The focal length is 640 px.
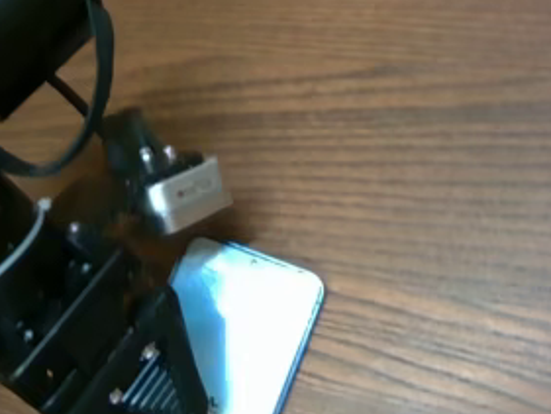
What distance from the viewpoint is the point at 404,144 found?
0.338 m

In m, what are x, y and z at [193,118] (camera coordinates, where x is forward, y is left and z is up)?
(0.378, 0.049, 0.052)

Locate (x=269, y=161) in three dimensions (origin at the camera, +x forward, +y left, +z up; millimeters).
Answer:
(355, 4, 25)

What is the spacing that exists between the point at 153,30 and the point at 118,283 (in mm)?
220

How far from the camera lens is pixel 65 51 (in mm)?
249

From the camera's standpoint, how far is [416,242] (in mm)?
319

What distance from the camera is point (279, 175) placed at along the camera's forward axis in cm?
35.1

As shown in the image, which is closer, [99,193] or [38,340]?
[38,340]

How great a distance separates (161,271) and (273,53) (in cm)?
14.2

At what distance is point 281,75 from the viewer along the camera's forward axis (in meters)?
0.371

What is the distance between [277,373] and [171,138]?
15.3 cm

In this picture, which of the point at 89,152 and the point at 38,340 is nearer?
the point at 38,340

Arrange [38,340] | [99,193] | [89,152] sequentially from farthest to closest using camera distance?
[89,152] → [99,193] → [38,340]

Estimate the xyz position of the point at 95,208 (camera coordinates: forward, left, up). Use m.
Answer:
(0.255, 0.073, -0.001)

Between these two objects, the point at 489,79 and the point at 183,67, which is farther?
the point at 183,67

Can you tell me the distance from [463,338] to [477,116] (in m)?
0.113

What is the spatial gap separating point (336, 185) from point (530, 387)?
0.134 metres

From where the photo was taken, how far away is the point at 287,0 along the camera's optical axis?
0.387 metres

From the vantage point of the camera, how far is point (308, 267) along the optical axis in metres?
0.329

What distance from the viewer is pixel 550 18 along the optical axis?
0.339 meters

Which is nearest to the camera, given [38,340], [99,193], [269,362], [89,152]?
[38,340]

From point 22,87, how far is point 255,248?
149 mm

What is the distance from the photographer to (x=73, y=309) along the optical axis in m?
0.225
